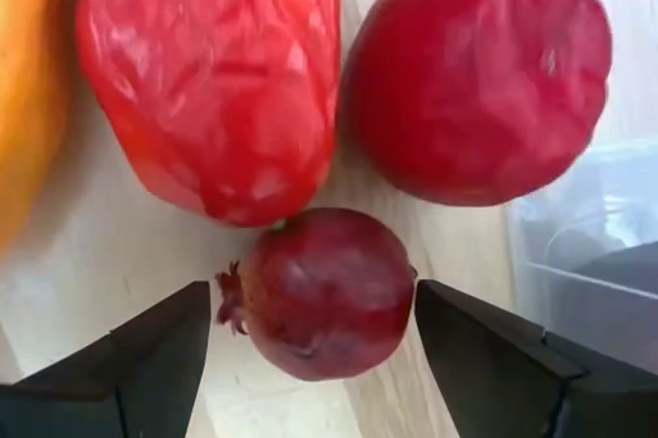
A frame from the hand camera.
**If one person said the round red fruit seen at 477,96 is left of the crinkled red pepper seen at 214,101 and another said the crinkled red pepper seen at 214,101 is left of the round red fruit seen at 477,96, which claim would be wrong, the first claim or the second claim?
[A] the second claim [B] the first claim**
B

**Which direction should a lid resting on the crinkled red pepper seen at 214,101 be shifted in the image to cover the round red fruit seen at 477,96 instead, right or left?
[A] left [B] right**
B

